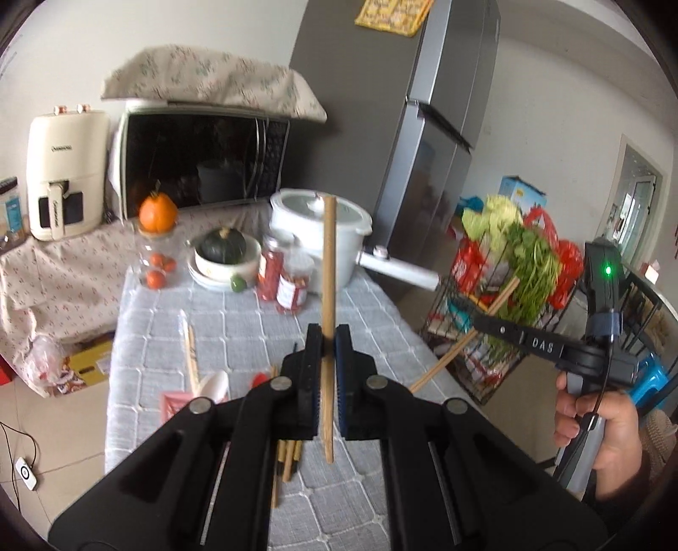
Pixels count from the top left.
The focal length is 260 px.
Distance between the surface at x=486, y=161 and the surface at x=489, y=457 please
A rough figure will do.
Around 311 centimetres
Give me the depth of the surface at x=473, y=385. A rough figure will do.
Around 54 centimetres
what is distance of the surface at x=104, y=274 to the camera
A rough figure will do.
Around 47 centimetres
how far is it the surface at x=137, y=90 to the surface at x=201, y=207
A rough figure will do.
Around 35 centimetres
